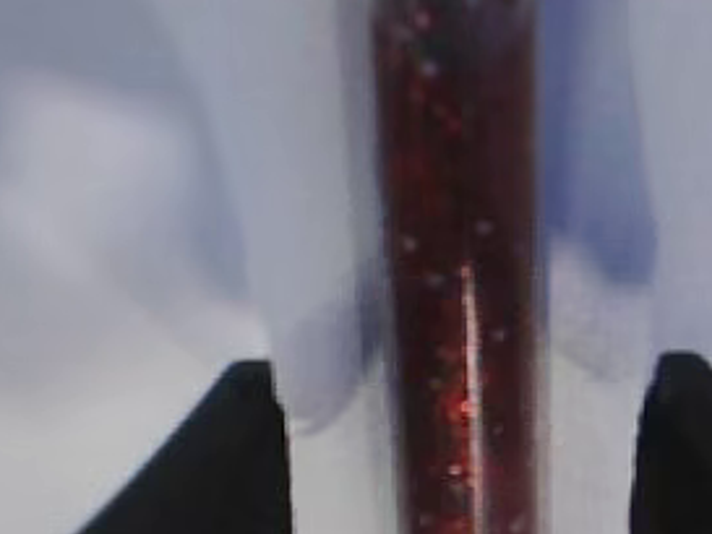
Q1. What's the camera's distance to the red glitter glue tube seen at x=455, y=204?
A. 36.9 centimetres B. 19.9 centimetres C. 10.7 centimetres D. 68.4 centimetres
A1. C. 10.7 centimetres

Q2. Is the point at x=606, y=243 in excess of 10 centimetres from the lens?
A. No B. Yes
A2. B. Yes

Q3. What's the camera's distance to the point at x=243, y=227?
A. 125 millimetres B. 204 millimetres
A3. A. 125 millimetres

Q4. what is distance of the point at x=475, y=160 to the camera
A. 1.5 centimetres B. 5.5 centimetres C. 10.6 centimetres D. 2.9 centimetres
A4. C. 10.6 centimetres

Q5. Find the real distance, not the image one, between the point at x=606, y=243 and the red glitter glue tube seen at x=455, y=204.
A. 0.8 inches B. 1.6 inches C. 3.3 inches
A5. A. 0.8 inches

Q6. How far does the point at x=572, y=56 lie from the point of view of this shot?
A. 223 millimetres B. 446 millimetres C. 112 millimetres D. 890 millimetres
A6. C. 112 millimetres

